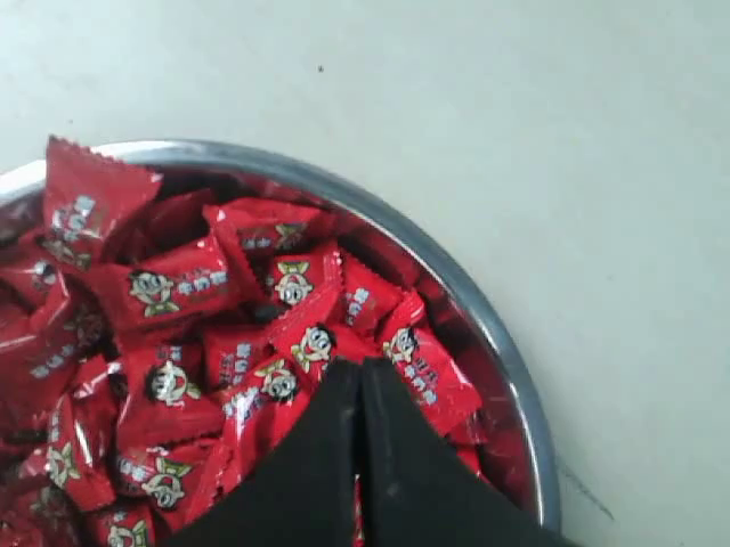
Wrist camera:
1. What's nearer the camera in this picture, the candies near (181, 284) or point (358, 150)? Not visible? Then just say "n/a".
candies near (181, 284)
